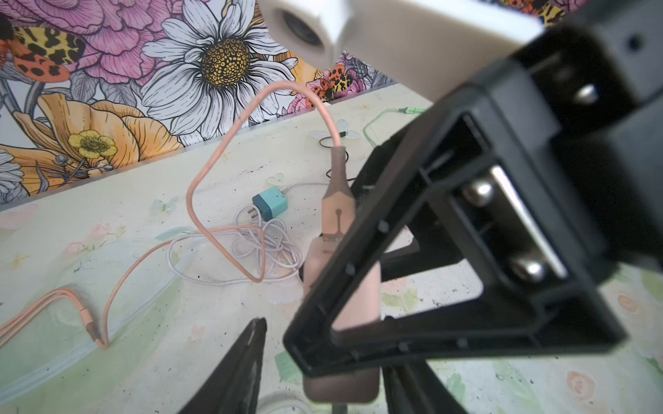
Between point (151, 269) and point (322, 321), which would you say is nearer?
point (322, 321)

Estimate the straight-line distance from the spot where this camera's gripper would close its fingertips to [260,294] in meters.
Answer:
0.24

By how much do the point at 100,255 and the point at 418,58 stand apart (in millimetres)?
464

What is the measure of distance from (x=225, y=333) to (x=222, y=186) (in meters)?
0.24

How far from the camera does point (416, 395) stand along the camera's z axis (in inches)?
2.43

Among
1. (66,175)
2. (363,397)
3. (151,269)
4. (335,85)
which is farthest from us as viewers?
(335,85)

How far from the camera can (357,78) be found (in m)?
0.68

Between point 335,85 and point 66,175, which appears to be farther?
point 335,85

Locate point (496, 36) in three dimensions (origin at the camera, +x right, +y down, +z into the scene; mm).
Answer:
(48, -42, 64)

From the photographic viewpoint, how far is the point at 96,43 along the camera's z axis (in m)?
0.36

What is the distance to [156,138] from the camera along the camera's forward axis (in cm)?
49.2

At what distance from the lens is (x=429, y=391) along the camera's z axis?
60mm

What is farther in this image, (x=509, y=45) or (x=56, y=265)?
(x=56, y=265)

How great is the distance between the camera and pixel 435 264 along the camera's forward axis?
0.12 metres

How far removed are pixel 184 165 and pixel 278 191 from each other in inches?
8.72

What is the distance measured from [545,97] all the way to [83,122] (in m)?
0.61

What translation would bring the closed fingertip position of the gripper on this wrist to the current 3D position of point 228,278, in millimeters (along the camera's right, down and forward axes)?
(-132, 53, 232)

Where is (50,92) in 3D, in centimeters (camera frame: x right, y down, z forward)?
(-43.5, -15.9, 37.1)

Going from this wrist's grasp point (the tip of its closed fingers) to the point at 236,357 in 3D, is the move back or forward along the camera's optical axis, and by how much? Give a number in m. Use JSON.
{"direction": "back", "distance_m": 0.022}

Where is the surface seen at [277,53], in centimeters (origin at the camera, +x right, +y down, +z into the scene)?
(-10.2, -30.1, 51.7)

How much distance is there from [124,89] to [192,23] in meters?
0.17

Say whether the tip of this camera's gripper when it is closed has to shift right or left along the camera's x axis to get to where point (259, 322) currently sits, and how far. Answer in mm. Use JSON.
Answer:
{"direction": "left", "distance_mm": 24}

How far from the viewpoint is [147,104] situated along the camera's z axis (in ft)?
1.47

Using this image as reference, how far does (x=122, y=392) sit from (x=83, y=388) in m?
0.04

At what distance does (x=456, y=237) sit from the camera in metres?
0.06

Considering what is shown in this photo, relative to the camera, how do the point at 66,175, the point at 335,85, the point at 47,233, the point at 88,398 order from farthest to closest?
1. the point at 335,85
2. the point at 66,175
3. the point at 47,233
4. the point at 88,398

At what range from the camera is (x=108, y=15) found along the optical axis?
0.35 meters
